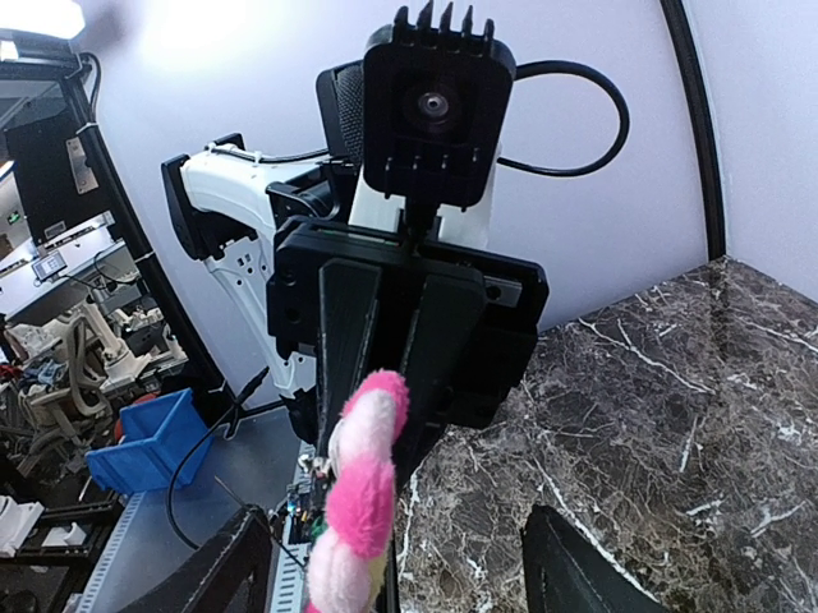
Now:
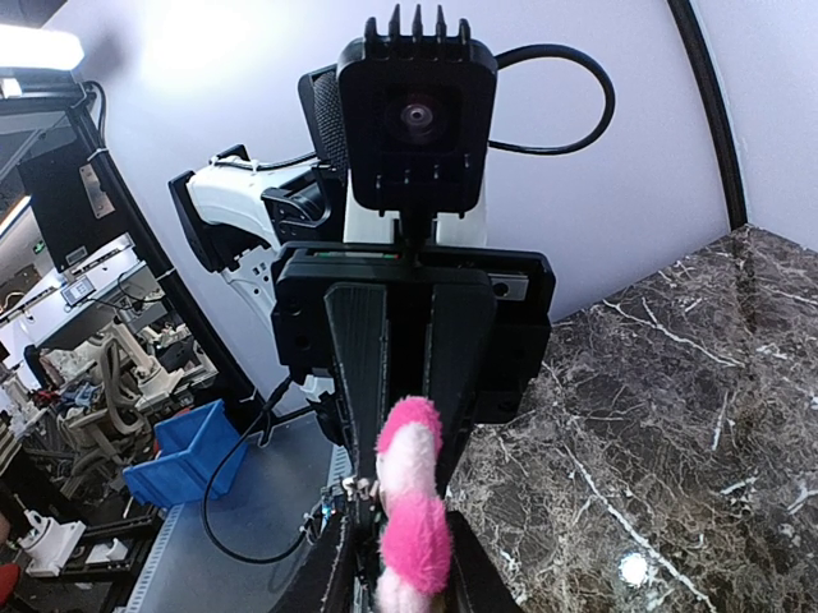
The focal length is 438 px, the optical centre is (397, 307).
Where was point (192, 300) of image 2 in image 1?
[168, 286]
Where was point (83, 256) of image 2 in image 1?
[61, 230]
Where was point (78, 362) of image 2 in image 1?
[44, 338]
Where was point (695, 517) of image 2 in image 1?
[661, 536]
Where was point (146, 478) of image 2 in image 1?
[109, 463]
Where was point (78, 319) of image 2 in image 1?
[50, 295]
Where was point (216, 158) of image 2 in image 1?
[214, 145]
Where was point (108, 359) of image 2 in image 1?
[74, 338]
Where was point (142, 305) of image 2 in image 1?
[116, 286]
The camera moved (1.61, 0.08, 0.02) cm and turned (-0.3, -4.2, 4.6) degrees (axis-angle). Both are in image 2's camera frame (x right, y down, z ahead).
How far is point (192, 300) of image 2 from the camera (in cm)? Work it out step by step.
Match in image 1: (168, 286)
Lens distortion: too large to triangulate
Estimated depth ≈ 72.8 cm
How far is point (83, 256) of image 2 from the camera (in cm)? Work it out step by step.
Match in image 1: (61, 230)
Lens distortion: too large to triangulate
Estimated depth ≈ 71.1 cm
